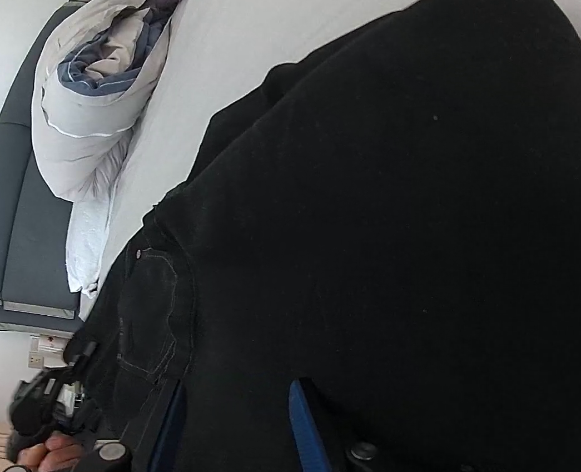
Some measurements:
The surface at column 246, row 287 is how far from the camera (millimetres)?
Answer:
The surface at column 246, row 287 sits about 155 millimetres away.
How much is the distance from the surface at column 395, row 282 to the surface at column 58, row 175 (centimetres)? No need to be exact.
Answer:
About 109 centimetres.
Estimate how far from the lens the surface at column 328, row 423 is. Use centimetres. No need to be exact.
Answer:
Roughly 9 centimetres.
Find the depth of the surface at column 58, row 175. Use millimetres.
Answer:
The camera is 873 millimetres from the surface at column 58, row 175.
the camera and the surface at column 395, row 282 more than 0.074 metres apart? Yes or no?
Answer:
yes
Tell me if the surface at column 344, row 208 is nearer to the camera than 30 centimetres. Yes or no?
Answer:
yes
